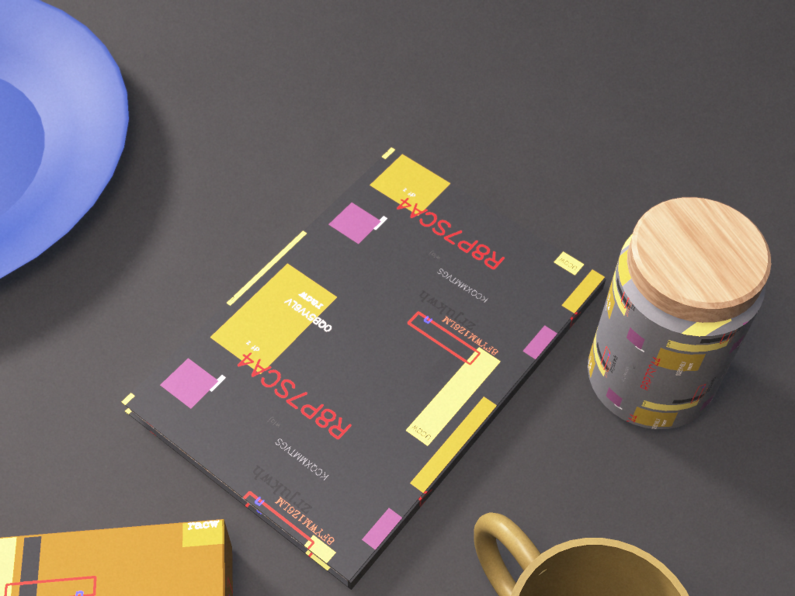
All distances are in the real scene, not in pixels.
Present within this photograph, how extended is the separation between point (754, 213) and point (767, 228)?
0.012m

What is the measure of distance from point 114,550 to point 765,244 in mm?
323

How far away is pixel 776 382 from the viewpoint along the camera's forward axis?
23.50 inches

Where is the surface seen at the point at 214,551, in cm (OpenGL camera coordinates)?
(-8.2, -11.4, -50.1)

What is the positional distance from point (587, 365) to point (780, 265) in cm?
13.5

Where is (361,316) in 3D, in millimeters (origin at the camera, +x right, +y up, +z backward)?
(-19, -10, -603)

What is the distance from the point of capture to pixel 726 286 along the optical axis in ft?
1.606

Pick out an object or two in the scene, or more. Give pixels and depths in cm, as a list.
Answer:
- book (365,361): 58.8 cm

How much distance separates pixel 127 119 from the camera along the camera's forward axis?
26.09 inches

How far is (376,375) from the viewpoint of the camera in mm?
583

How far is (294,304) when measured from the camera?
0.607 metres

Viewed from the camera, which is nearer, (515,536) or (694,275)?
(515,536)

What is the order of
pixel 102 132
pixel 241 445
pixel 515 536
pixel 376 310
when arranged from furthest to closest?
1. pixel 102 132
2. pixel 376 310
3. pixel 241 445
4. pixel 515 536

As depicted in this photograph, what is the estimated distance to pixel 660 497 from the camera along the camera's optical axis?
22.00 inches

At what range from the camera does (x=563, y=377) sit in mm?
597

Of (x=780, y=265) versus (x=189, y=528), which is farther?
(x=780, y=265)

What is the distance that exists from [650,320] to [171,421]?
0.243 m

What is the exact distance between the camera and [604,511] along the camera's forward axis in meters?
0.554
